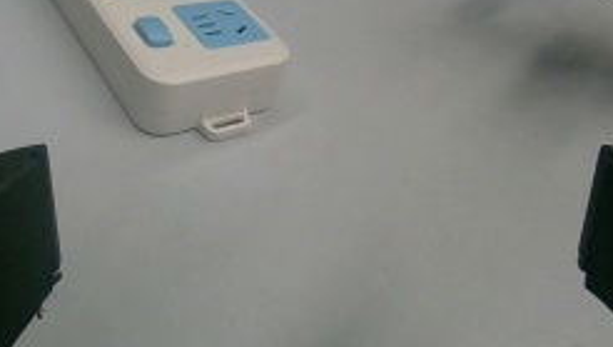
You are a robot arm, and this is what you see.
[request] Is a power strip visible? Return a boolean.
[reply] true
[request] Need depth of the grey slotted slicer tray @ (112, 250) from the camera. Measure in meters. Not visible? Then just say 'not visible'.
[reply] not visible
